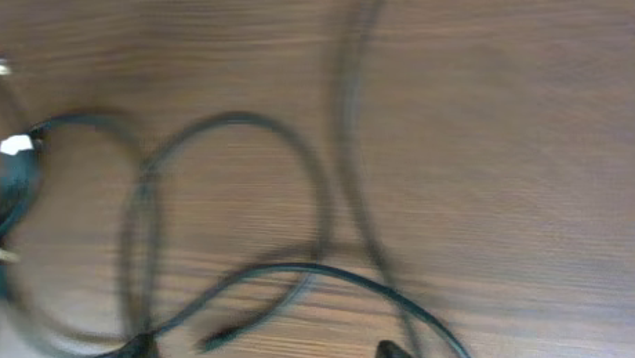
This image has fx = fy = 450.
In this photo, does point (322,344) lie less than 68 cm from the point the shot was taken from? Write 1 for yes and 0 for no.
1
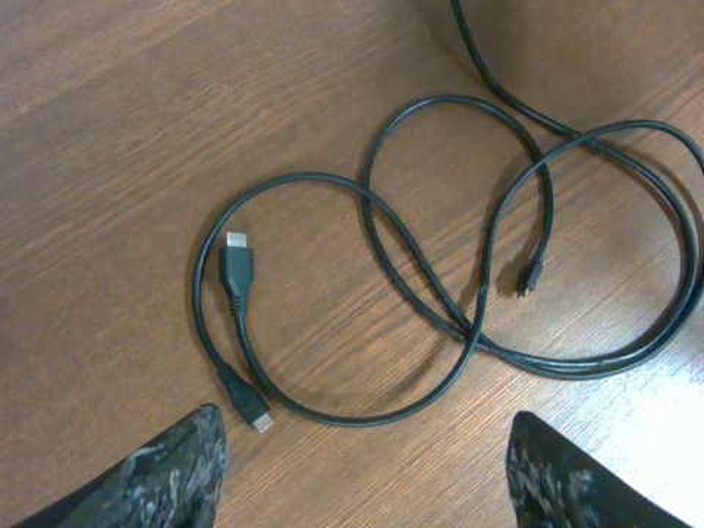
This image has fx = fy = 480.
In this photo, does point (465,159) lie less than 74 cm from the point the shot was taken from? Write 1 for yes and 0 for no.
1
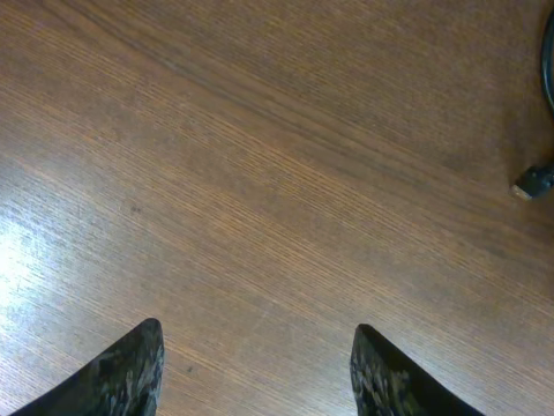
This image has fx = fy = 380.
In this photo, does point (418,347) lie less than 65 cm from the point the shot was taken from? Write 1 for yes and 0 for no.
1
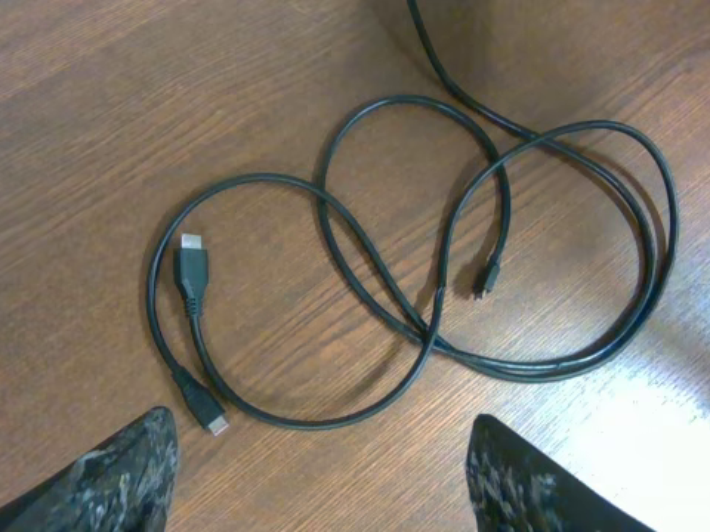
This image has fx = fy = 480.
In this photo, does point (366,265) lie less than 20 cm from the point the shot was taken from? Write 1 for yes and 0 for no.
0
